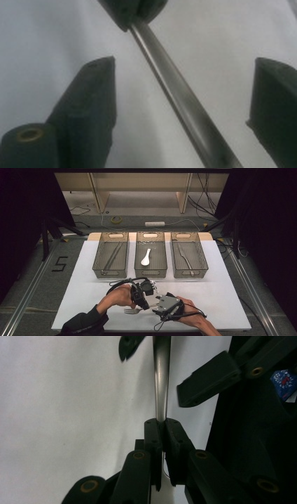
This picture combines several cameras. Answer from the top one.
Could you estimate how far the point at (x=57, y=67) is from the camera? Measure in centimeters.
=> Looks like 14.8 centimeters.
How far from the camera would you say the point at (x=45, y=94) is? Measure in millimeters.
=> Looks like 142 millimeters.
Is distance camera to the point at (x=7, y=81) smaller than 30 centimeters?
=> Yes.
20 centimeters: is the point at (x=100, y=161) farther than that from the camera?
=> No.
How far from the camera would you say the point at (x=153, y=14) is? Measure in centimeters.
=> I'd estimate 11.2 centimeters.
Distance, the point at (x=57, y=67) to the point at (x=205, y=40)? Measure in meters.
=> Around 0.086 meters.
